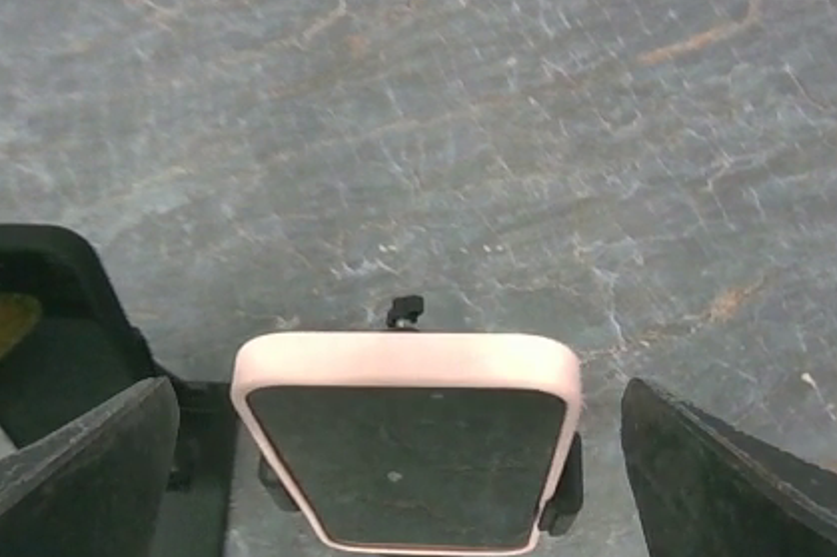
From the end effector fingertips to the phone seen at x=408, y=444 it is 39 mm.
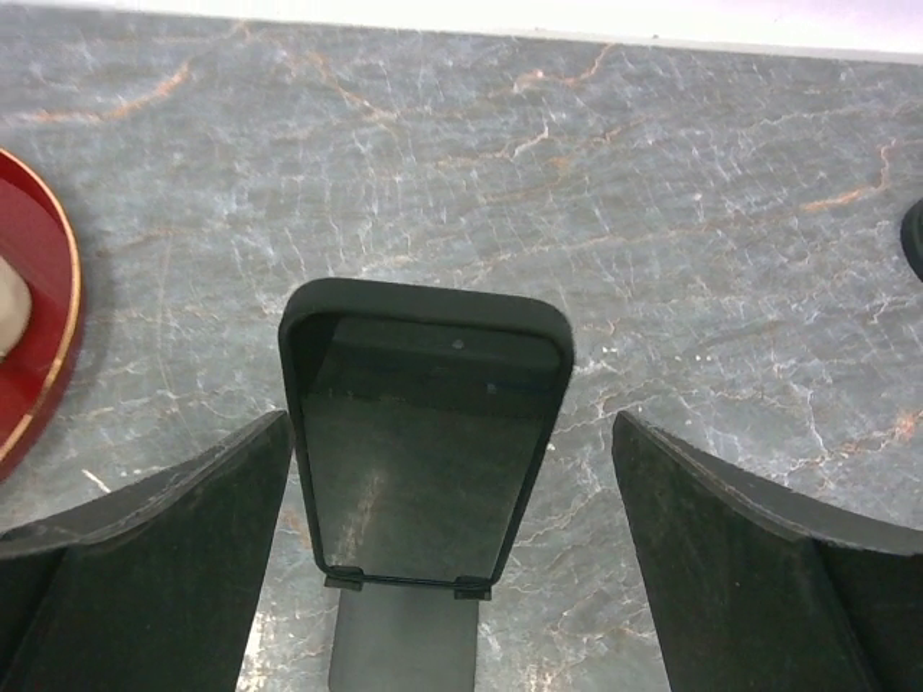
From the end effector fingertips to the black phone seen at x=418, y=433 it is 19 mm.
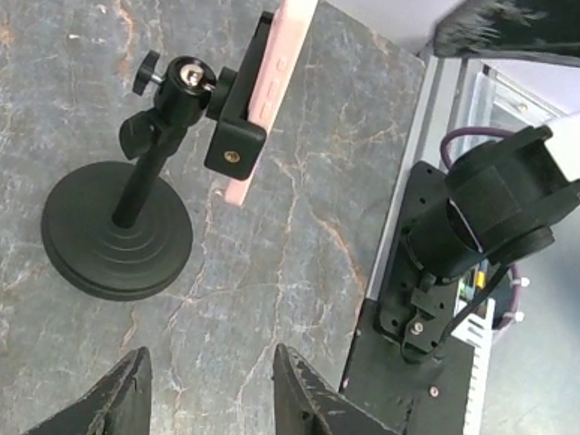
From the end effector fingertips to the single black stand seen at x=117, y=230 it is 290 mm.
